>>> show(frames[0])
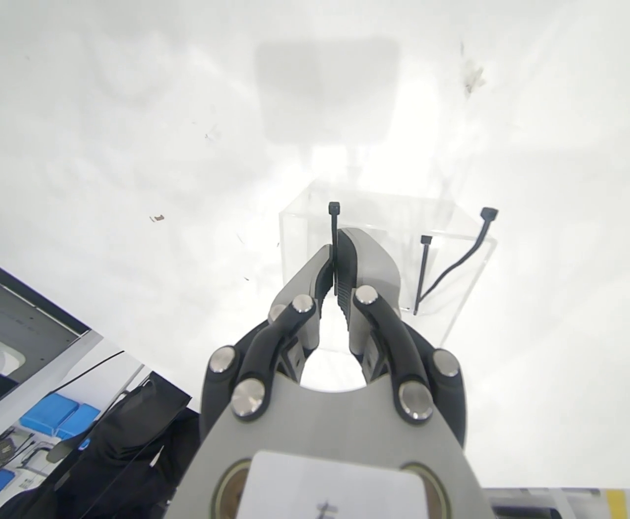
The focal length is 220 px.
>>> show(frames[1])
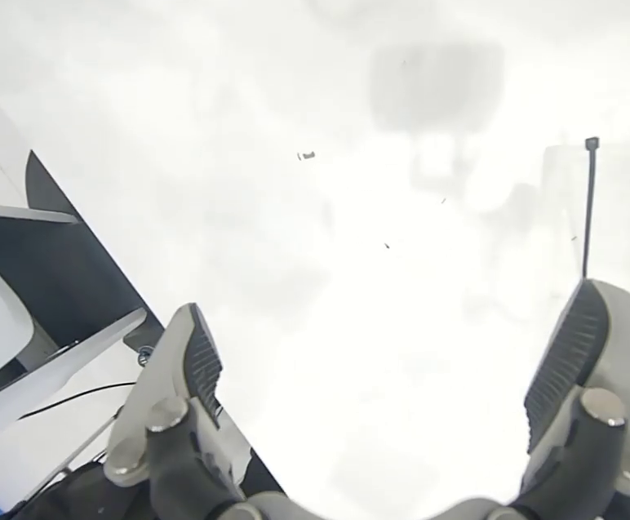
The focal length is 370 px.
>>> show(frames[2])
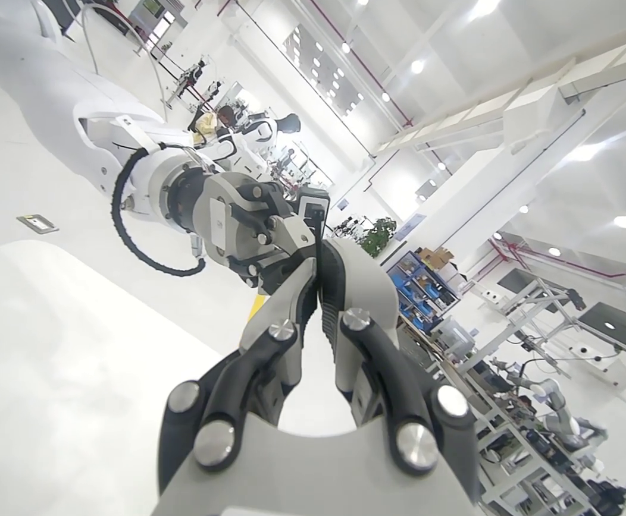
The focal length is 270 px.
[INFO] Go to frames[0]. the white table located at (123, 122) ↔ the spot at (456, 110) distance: 0.18 metres
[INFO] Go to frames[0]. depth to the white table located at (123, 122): 0.13 metres
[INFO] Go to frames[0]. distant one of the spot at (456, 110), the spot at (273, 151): The spot at (273, 151)
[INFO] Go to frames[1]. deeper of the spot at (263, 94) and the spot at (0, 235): The spot at (0, 235)
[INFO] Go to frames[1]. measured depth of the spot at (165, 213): 0.30 metres
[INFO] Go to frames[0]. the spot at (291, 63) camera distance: 0.10 metres
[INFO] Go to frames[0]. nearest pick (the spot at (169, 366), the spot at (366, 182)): The spot at (366, 182)
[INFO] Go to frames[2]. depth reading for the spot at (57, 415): 0.35 metres
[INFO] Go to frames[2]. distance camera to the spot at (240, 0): 9.16 metres
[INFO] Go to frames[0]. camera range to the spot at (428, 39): 0.09 metres
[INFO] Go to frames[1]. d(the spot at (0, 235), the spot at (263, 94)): 0.51 metres
